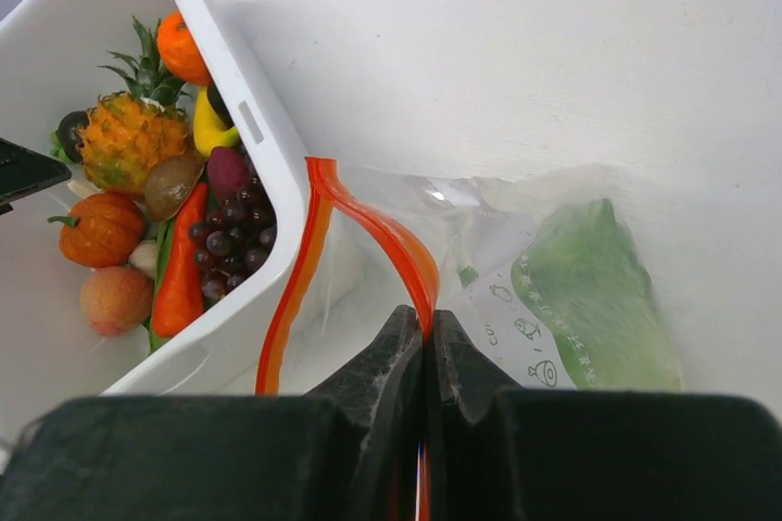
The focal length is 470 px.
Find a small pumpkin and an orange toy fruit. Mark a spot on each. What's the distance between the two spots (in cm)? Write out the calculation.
Small pumpkin: at (104, 221), depth ≈ 45.0 cm
Orange toy fruit: at (180, 56), depth ≈ 44.6 cm
Offset in the image plane ≈ 17.6 cm
Depth offset = 45.0 - 44.6 = 0.4 cm
Distance = sqrt(offset in the image plane^2 + depth offset^2) = sqrt(17.6^2 + 0.4^2) = 17.6 cm
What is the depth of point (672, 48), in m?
0.365
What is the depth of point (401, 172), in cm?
43.0
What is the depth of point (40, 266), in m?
0.453
